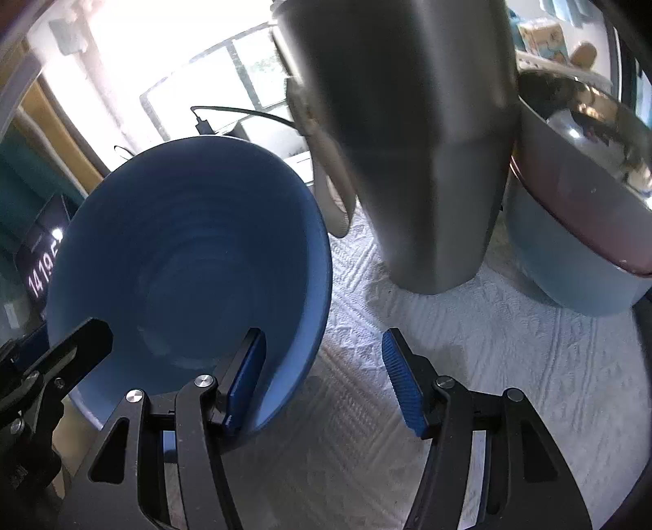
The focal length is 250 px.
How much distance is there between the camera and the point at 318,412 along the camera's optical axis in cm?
11.6

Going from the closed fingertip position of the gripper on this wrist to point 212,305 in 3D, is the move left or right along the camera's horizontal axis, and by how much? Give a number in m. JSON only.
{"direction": "left", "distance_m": 0.069}

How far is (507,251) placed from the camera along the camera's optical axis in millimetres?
133

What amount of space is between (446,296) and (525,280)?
0.056 metres

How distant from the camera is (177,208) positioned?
0.452 ft

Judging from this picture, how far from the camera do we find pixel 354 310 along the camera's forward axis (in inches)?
5.78

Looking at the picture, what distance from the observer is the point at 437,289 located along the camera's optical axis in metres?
0.133

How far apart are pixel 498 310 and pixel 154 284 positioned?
21.8 centimetres

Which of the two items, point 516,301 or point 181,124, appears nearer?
point 516,301

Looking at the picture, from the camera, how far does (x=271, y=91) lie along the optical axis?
1.431m

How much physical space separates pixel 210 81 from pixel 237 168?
182.4cm

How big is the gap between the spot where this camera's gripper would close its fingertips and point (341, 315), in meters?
0.022

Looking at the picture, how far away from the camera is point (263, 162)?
0.115 metres

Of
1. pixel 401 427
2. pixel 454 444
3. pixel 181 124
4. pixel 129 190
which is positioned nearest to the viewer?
pixel 454 444

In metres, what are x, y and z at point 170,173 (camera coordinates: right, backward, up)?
(-0.094, -0.126, 0.057)

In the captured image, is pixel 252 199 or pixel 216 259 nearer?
pixel 252 199

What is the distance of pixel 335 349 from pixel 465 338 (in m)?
0.072

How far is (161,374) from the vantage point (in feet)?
0.371

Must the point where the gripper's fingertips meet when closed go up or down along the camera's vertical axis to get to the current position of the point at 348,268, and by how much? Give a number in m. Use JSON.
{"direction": "up", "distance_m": 0.035}

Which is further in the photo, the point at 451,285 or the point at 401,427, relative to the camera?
the point at 451,285

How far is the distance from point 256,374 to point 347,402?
2.28 inches

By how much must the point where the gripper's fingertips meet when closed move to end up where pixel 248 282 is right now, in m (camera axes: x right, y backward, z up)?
(-0.045, -0.015, 0.027)

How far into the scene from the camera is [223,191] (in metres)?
0.133

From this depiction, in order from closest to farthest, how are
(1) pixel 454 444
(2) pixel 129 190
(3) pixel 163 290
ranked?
1. (1) pixel 454 444
2. (2) pixel 129 190
3. (3) pixel 163 290

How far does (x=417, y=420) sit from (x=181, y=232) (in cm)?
16.2

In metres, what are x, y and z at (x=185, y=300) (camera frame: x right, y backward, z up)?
(-0.089, -0.143, -0.022)

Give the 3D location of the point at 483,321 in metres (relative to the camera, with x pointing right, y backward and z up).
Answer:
(0.089, -0.115, -0.030)
